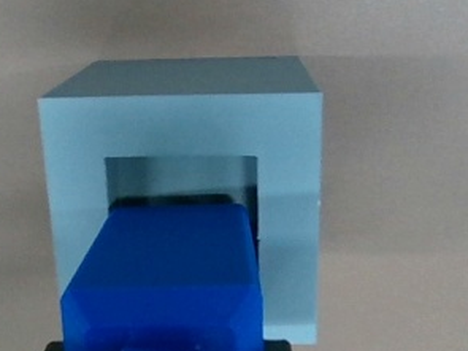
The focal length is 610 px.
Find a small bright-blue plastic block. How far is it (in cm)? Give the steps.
Position in the image: (164, 342)
Endpoints: (63, 344), (263, 337)
Size in the image = √((263 − 63)² + (344 − 337)²) = 200 px
True size ≈ 4.4 cm
Distance = focal length × true size ÷ size in the image = 610 × 4.4 ÷ 200 = 13.4 cm
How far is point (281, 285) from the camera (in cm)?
21.0
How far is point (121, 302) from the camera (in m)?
0.134
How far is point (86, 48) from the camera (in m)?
0.268
